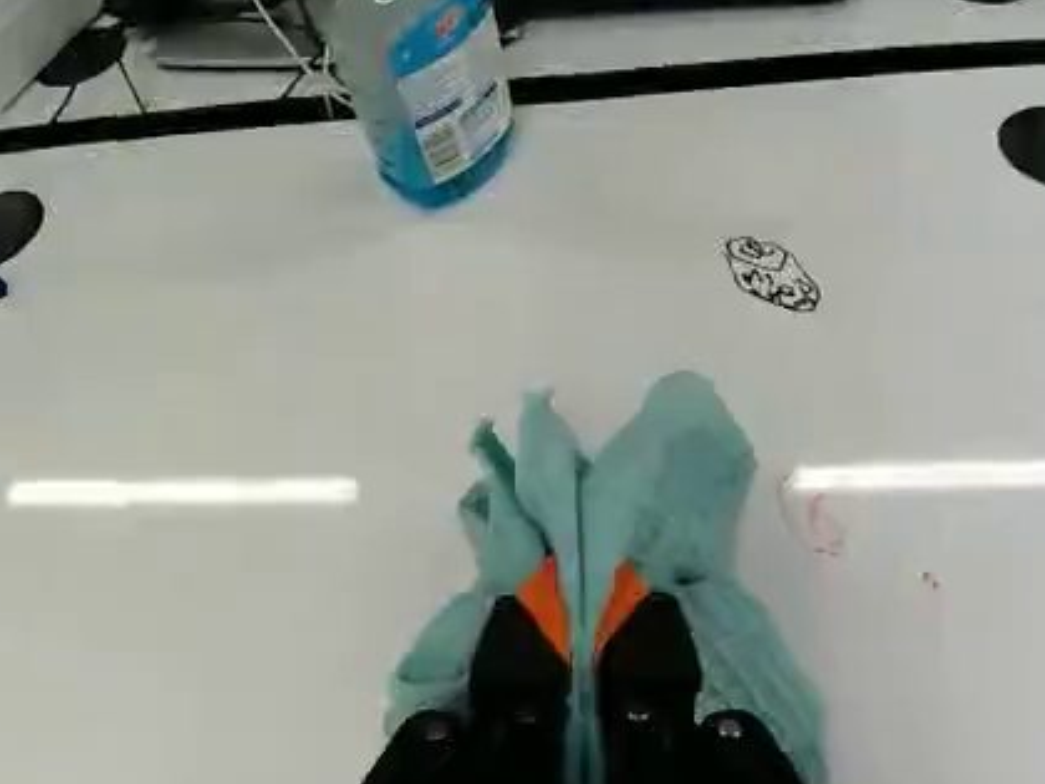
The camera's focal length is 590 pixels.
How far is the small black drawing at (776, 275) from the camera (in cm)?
39.3
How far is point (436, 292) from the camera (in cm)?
41.0
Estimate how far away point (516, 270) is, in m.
0.413
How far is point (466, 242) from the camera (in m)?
0.427
